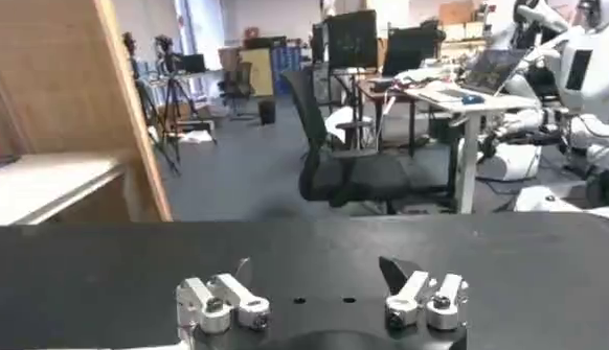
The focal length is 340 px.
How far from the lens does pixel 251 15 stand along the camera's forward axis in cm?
655.9

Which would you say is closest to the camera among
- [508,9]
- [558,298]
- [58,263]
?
[558,298]

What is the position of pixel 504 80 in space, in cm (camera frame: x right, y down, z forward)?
(91.7, -43.0, 156.5)

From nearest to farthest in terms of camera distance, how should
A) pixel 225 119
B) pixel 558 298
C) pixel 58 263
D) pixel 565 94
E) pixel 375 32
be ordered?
pixel 558 298
pixel 58 263
pixel 565 94
pixel 375 32
pixel 225 119

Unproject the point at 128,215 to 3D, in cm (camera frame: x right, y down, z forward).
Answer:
(-68.4, 15.8, 130.4)

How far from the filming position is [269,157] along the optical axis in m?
3.85

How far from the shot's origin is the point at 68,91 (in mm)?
1397

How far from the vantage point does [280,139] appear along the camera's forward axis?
454.7cm

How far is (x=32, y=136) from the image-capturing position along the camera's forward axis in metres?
1.45

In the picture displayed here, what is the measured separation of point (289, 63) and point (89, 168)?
6.20 metres

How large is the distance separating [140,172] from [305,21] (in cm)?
613.8

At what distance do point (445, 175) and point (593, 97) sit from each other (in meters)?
1.45

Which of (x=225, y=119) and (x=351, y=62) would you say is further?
(x=225, y=119)

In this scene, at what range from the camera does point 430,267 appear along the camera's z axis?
469 millimetres

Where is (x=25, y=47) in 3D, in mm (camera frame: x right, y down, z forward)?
(-1101, -503, 1327)

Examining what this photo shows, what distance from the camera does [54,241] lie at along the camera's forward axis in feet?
2.04

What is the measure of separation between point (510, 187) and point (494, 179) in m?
0.15

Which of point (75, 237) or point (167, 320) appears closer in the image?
point (167, 320)

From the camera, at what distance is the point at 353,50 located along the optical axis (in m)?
2.26

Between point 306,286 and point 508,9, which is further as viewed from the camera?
point 508,9

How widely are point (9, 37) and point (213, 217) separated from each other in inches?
62.45

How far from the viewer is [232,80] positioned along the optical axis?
6.64m

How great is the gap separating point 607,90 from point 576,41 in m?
0.28
